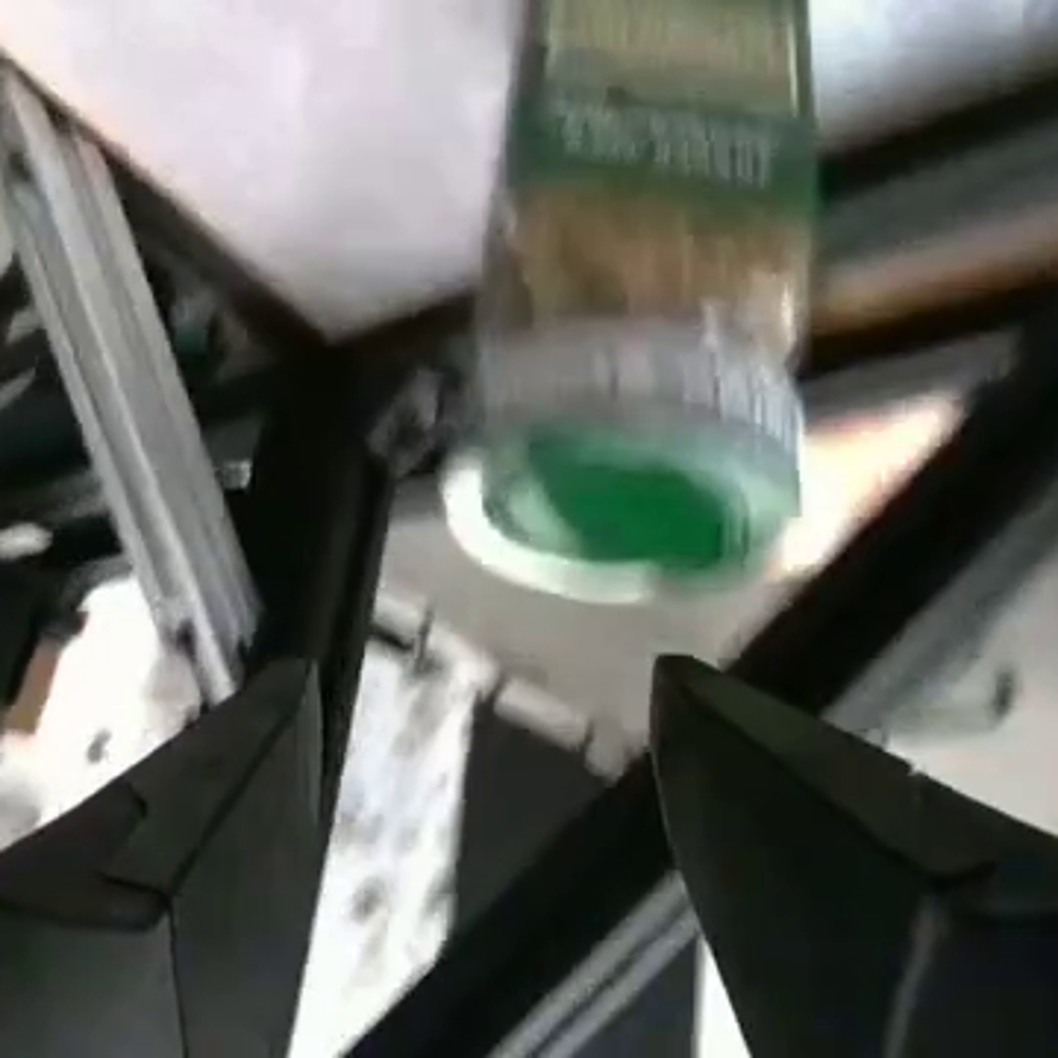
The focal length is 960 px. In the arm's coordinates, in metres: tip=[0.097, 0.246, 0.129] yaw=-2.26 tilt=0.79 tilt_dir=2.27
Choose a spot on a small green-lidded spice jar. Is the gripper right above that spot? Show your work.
Small green-lidded spice jar: pixel (642, 280)
Where the gripper would land: (533, 503)
Error right in the image ~ 0.008 m
Error up in the image ~ 0.012 m
Image right, in the arm's axes = (cos(yaw), sin(yaw)) = (cos(-2.26), sin(-2.26)) = (-0.636, -0.772)
Image up, in the arm's axes = (-sin(yaw), cos(yaw)) = (0.772, -0.636)
Move = error right * image right + error up * image up = 0.008 * (-0.636, -0.772) + 0.012 * (0.772, -0.636) = (0.004, -0.014) m
Target = tip + move = (0.097, 0.246) + (0.004, -0.014) = (0.101, 0.232) m
Length of the move = sqrt(0.004**2 + (-0.014)**2) = 0.015 m
Lined up (within 0.02 m)? 0.015 < 0.02, so yes
